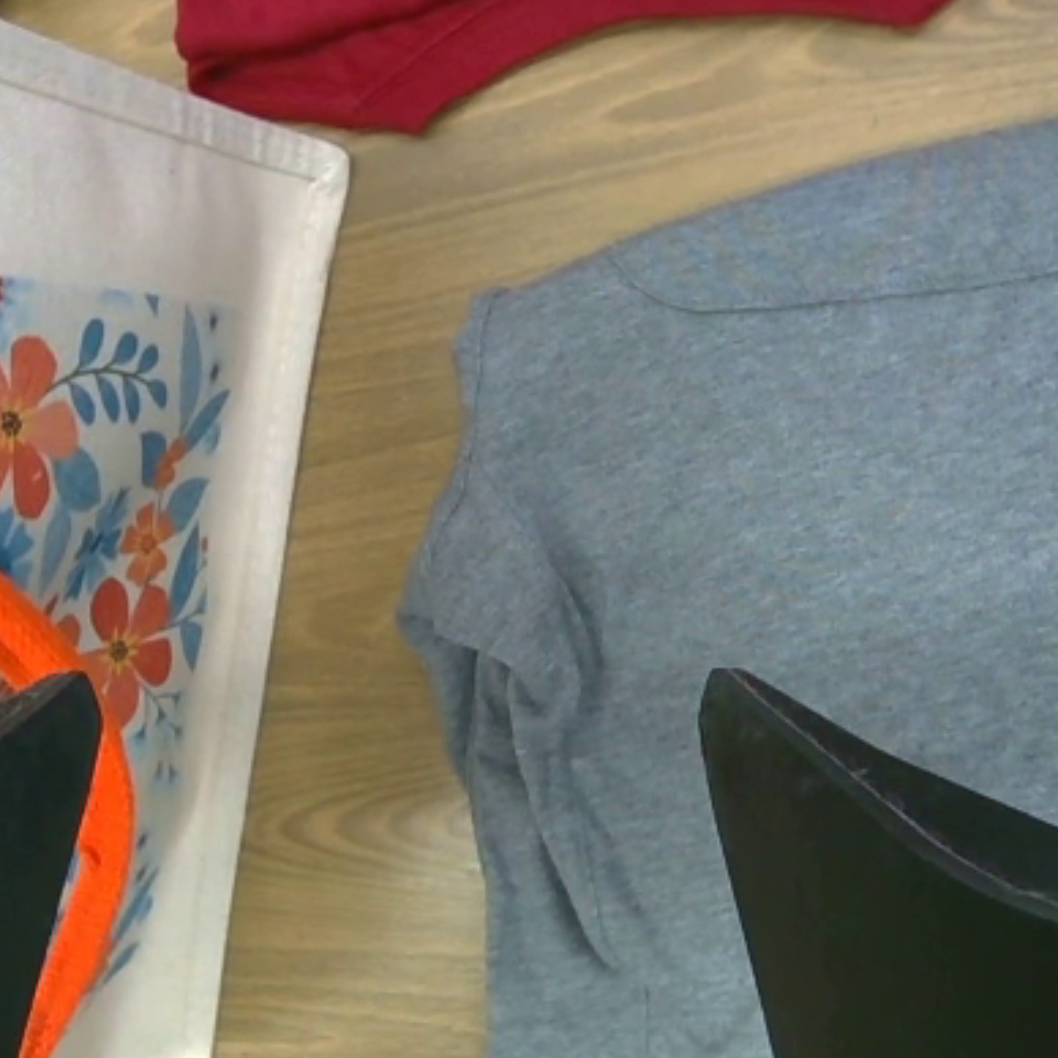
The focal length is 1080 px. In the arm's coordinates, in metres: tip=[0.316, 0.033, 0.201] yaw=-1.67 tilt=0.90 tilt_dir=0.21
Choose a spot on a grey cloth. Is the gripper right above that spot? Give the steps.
Grey cloth: at (923, 437)
Going straight down, the gripper lands at: (624, 605)
Offset right in the picture: about 0.078 m
Offset up in the picture: about 0.044 m
Picture right, in the arm's axes = (cos(yaw), sin(yaw)) = (cos(-1.67), sin(-1.67)) = (-0.099, -0.995)
Picture up, in the arm's axes = (-sin(yaw), cos(yaw)) = (0.995, -0.099)
Move = offset right * picture right + offset up * picture up = 0.078 * (-0.099, -0.995) + 0.044 * (0.995, -0.099) = (0.036, -0.082) m
New position = tip + move = (0.316, 0.033) + (0.036, -0.082) = (0.352, -0.049) m
Distance to move = sqrt(0.036^2 + (-0.082)^2) = 0.090 m
Lined up (within 0.02 m)? 0.090 >= 0.02, so no
